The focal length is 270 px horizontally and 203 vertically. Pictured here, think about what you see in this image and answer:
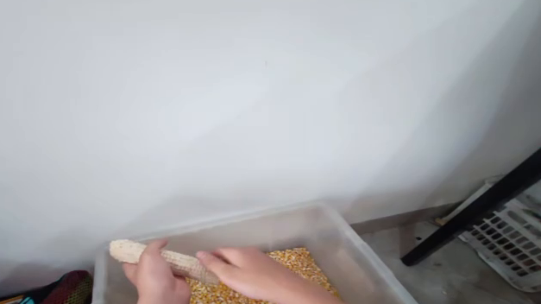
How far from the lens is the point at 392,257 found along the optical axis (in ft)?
2.616

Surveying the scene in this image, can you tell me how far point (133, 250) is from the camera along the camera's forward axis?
0.310 meters

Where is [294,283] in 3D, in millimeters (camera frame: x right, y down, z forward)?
(27, 180, 256)

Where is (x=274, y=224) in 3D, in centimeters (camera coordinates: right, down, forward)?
(1.0, 22.2, 60.8)

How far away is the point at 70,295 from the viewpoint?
40.3 centimetres

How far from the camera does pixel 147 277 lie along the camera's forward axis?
253 millimetres

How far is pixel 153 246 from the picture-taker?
1.009 ft

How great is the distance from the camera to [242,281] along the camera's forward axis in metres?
0.265

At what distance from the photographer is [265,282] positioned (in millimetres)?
258

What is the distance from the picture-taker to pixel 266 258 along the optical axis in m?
0.296

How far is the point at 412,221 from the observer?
0.886m

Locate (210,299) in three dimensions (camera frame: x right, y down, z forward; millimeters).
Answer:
(-131, 441, 528)

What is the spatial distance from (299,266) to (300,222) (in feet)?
0.599

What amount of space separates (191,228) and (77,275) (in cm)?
27.1
